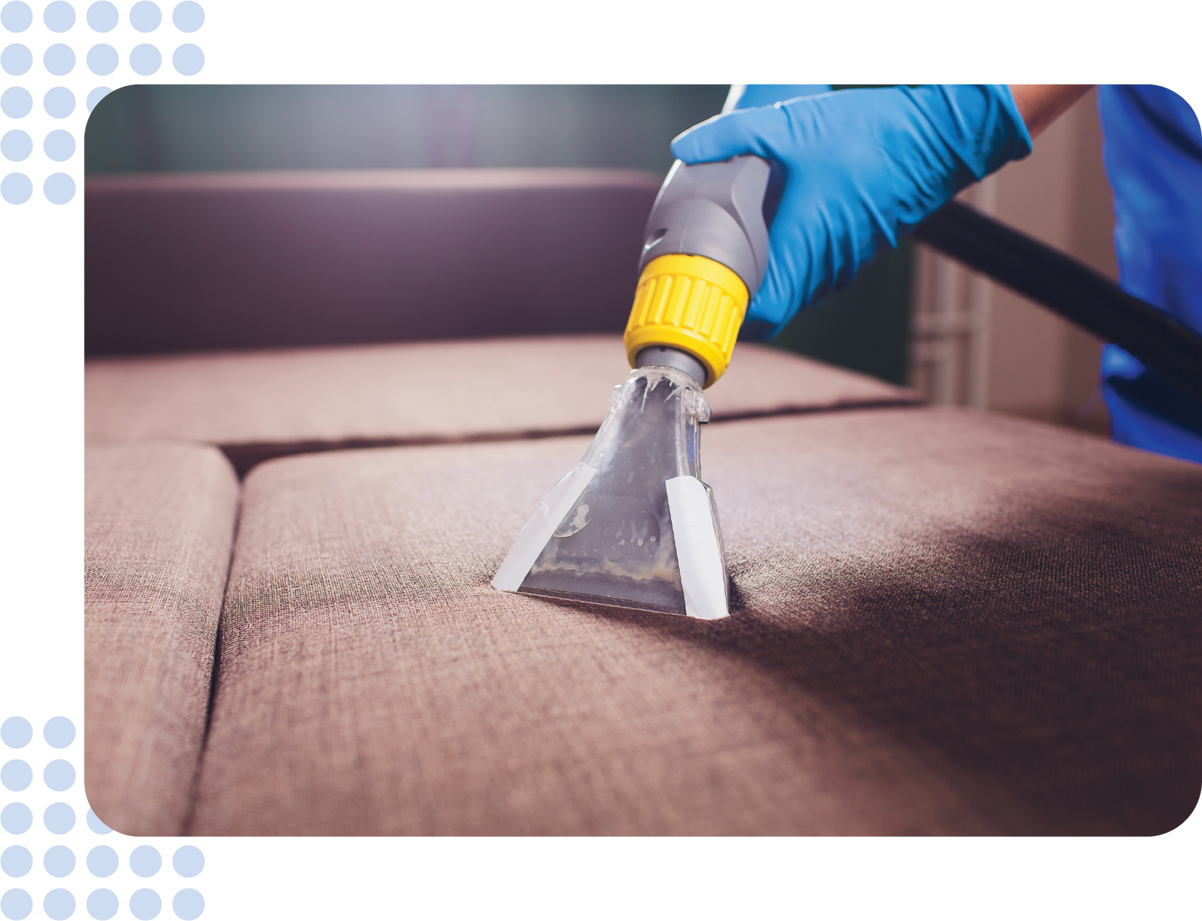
(1) Estimate the blue nitrile glove's real width, not how big it looks in the image.
(A) 3.7 inches
(B) 7.5 inches
Solution: A
(2) What's the actual width across the ribbed yellow grip?
(A) 2.0 inches
(B) 3.8 inches
(C) 1.0 inches
Solution: A
(3) How far does the camera sit from the couch backrest?
(A) 105.1 inches
(B) 69.5 inches
(C) 30.4 inches
(D) 45.9 inches
Solution: D
(4) Check which of the blue nitrile glove and the upholstery cleaning tool is farther from the camera.
(A) the blue nitrile glove
(B) the upholstery cleaning tool
Solution: A
(5) Depth estimate for the ribbed yellow grip, please.
(A) 18.1 inches
(B) 33.0 inches
(C) 60.0 inches
Solution: A
